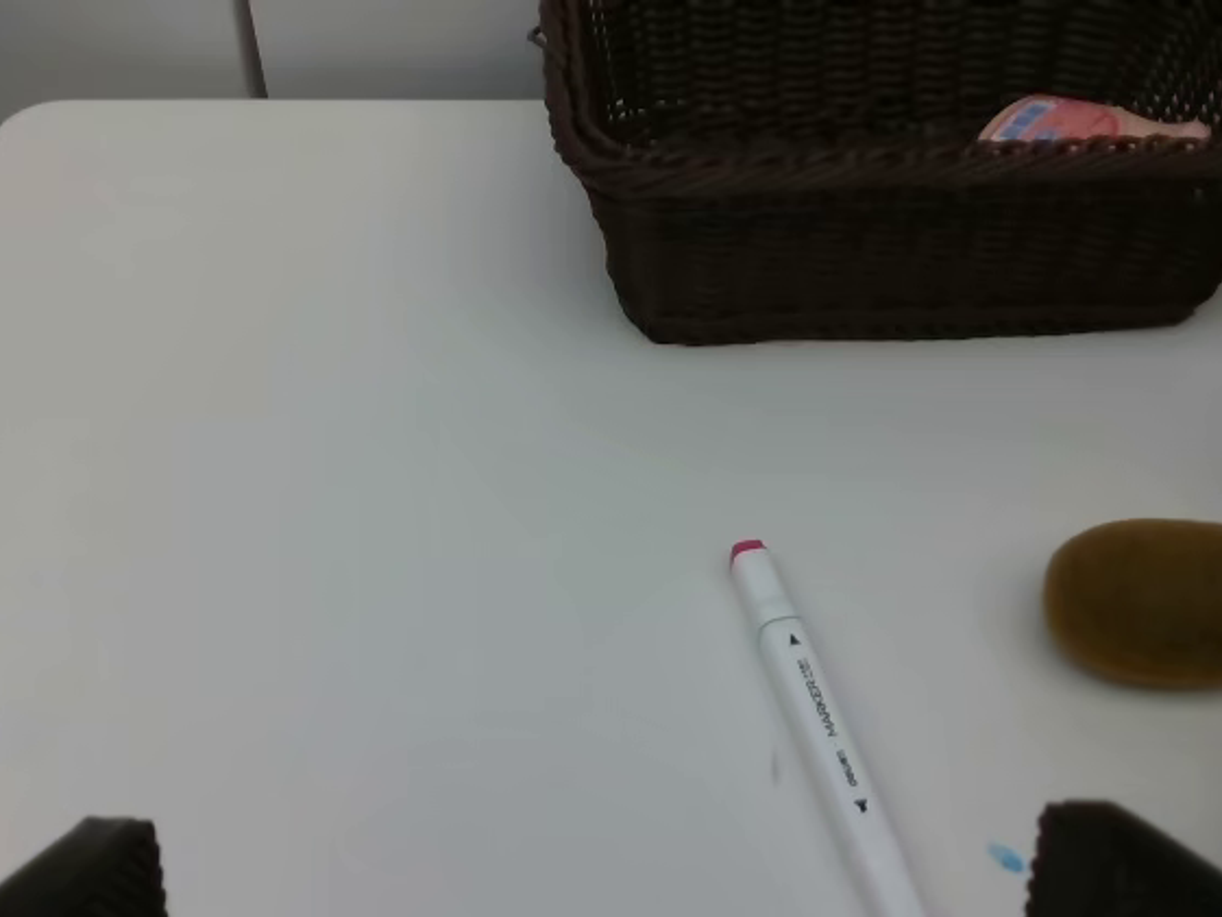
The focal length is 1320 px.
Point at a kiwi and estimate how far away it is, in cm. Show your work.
Position in the image: (1146, 602)
Edges: (1142, 519), (1142, 687)
Apparent size = 687 - 519 = 168 px
Real size ~ 5.8 cm
Distance from the camera = focal length * real size / apparent size = 1320 * 5.8 / 168 = 45.6 cm
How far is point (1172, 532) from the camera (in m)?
0.44
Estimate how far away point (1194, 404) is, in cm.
53.0
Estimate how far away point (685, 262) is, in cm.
50.9
